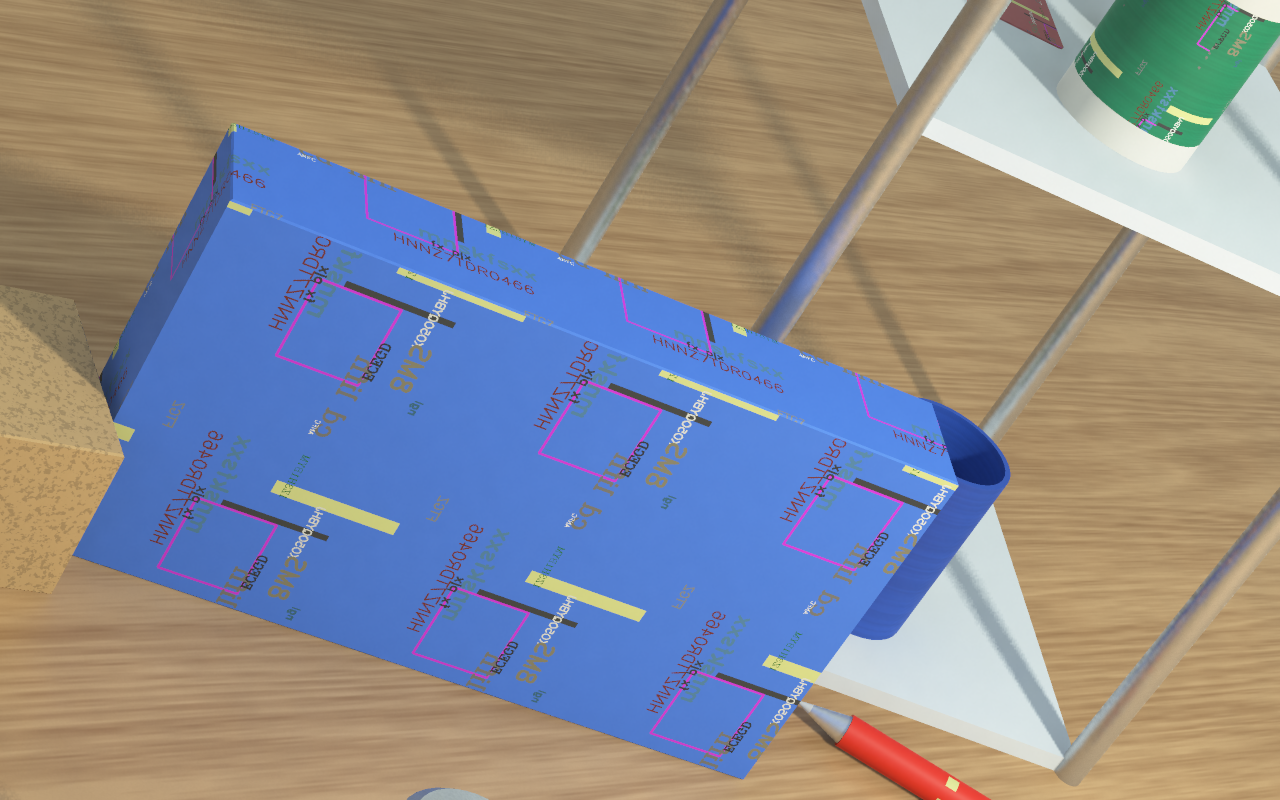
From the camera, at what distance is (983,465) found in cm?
138.8

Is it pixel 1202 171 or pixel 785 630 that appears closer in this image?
pixel 785 630

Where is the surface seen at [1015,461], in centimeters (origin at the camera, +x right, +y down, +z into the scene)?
(22.1, 3.6, 165.0)

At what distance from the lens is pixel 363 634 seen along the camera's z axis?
1.19 metres

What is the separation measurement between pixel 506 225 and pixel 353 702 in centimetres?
45.7

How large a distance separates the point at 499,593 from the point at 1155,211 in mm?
331

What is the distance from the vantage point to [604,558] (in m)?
1.18

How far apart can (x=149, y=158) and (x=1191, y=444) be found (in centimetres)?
72.6

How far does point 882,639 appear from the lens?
1.40 meters

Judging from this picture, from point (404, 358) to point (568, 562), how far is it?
12.6 centimetres

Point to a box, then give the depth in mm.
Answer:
(499, 461), 1140 mm

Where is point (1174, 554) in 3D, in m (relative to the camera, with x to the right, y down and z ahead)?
(0.317, 0.092, 1.660)

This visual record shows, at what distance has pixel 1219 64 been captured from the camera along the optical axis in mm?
1232

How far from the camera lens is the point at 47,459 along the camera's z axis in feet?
3.51

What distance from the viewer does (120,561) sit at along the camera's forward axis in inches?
45.22

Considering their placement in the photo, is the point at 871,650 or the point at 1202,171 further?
the point at 871,650

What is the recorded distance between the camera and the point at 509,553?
1.17 metres
